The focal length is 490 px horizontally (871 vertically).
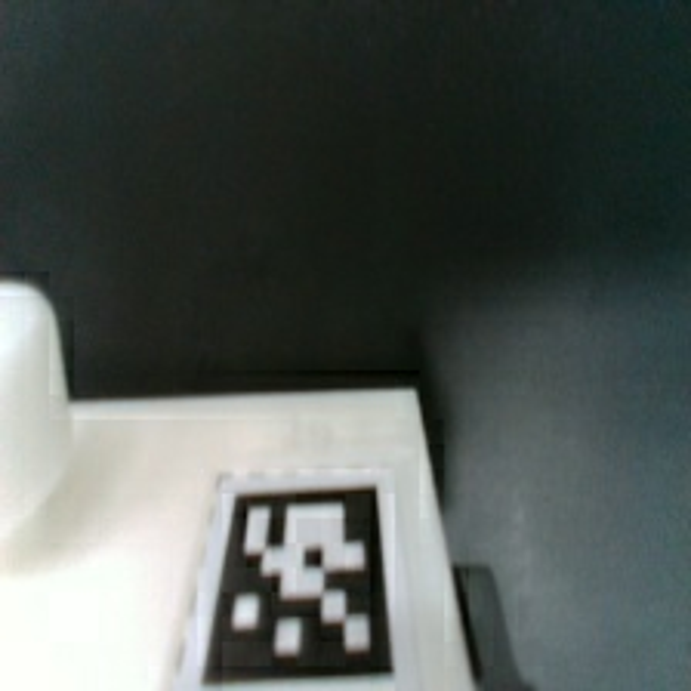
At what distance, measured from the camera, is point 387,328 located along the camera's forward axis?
8.5 centimetres

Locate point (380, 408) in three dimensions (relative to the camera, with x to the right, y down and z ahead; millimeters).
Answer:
(5, 7, 85)

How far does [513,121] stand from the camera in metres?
0.078

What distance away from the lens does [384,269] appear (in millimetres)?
83

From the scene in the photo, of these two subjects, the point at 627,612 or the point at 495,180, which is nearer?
the point at 495,180

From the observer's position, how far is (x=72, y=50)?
7.4 cm

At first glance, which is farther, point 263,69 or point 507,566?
point 507,566

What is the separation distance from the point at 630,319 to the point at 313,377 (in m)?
0.056

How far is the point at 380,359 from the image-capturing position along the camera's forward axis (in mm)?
86

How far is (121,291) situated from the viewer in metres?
0.082

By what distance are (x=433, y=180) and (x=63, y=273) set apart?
2.43 inches

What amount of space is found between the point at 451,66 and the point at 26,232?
0.230 feet

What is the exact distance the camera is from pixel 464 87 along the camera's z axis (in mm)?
76

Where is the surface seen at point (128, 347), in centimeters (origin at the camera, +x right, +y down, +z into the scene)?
(-3.8, 0.1, 8.4)

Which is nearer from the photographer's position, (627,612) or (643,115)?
(643,115)

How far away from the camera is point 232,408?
3.36 inches

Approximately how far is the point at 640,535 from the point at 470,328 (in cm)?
4.4

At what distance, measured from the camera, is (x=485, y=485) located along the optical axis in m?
0.093

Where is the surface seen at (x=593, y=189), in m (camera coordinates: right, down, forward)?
(0.040, -0.014, 0.081)

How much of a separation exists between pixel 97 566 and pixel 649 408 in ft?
0.308

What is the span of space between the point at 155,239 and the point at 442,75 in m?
0.049
